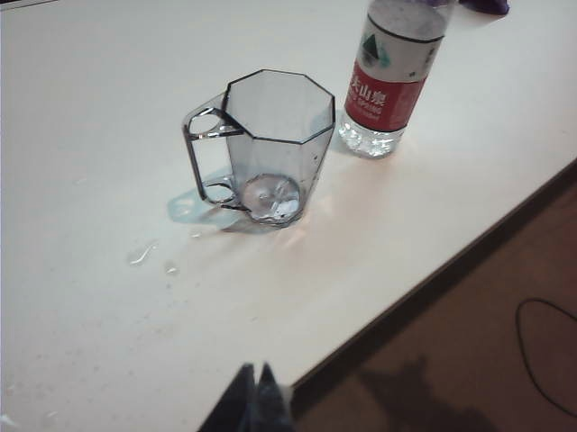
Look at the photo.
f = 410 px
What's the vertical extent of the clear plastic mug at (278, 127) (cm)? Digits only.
10.4
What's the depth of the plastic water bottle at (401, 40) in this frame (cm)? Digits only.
30.7
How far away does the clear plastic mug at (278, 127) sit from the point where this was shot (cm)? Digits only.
33.6
